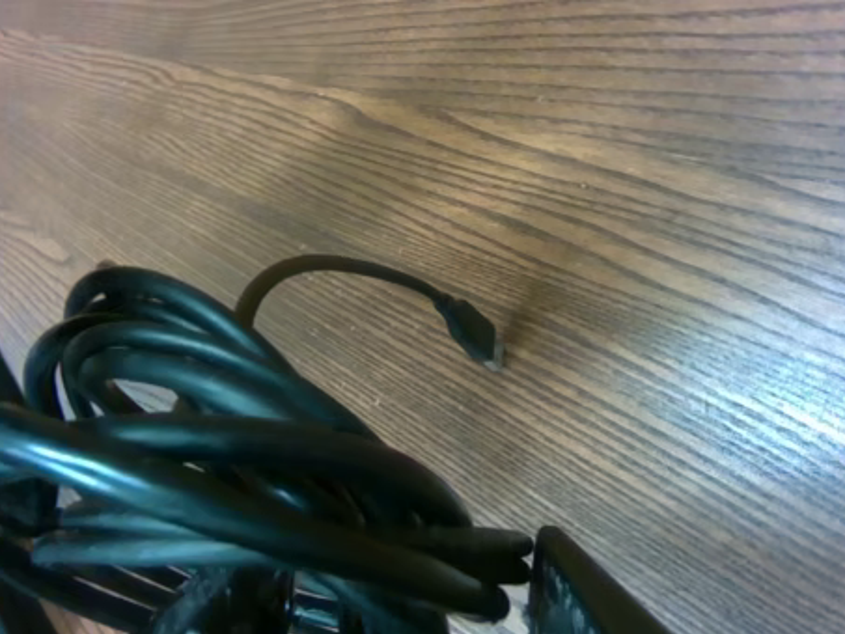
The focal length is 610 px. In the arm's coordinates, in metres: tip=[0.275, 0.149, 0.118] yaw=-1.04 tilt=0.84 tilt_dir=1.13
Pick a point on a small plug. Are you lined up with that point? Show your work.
Small plug: at (472, 329)
Going straight down, the gripper lands at: (414, 555)
Error right in the picture ≈ -0.052 m, ignoring height (the point only appears right of the landing spot because of the viewpoint)
Error up in the picture ≈ 0.069 m
Picture right, in the arm's axes = (cos(yaw), sin(yaw)) = (cos(-1.04), sin(-1.04)) = (0.506, -0.862)
Picture up, in the arm's axes = (-sin(yaw), cos(yaw)) = (0.862, 0.506)
Move = error right × picture right + error up × picture up = -0.052 × (0.506, -0.862) + 0.069 × (0.862, 0.506) = (0.033, 0.080) m
Goal = tip + move = (0.275, 0.149) + (0.033, 0.080) = (0.308, 0.229) m
Distance to move = √(0.033² + 0.080²) = 0.087 m
Lined up (within 0.02 m)? 0.087 ≥ 0.02, so no
